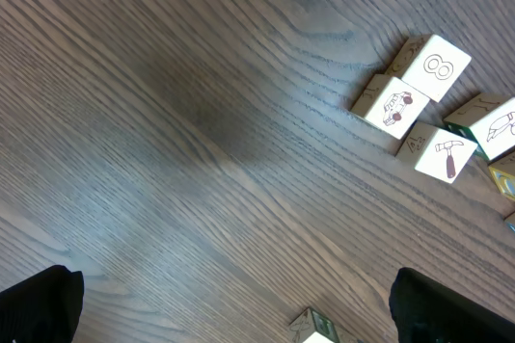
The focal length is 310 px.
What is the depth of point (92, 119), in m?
0.24
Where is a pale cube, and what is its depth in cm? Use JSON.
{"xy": [429, 64], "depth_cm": 18.9}
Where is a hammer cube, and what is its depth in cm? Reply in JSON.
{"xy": [435, 150], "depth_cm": 20.8}
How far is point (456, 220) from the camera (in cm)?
25.7
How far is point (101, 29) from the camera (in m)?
0.22
